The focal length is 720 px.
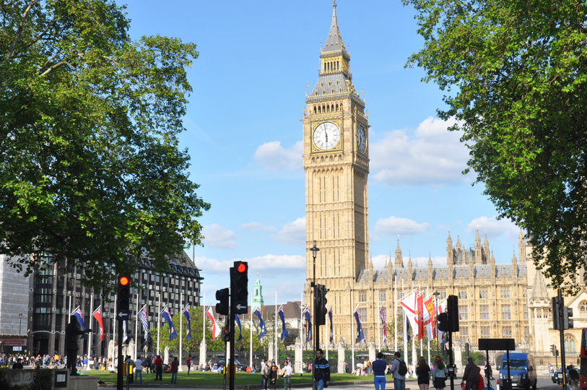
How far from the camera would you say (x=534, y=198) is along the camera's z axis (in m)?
23.0

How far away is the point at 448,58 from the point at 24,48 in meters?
16.6

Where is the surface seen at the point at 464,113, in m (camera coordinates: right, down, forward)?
(6.56, -3.11, 27.64)

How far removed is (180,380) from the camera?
4379 cm

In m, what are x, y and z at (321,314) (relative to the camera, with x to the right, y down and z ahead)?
(0.96, 4.07, 24.39)

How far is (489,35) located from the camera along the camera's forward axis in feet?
80.2

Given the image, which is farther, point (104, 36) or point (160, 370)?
point (160, 370)

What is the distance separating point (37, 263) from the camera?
2891 centimetres

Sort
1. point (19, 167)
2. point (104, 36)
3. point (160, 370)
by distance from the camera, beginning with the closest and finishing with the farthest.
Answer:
point (19, 167) → point (104, 36) → point (160, 370)

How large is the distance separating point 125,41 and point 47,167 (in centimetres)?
797

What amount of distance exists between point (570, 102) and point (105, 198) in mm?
16586

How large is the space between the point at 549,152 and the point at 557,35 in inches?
161

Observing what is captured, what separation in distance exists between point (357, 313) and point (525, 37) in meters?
46.2

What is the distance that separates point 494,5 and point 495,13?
9.19 ft

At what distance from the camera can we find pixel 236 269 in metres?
17.6

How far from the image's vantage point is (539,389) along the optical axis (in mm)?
44136

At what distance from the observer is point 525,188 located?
2318 cm

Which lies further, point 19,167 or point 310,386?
point 310,386

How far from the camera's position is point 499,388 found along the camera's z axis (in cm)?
2812

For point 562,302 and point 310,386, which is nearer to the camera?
point 562,302

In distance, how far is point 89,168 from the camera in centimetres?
2502

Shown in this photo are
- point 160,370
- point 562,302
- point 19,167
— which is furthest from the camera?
point 160,370

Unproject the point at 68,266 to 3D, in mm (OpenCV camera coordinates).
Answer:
(-9324, 2974, 29517)
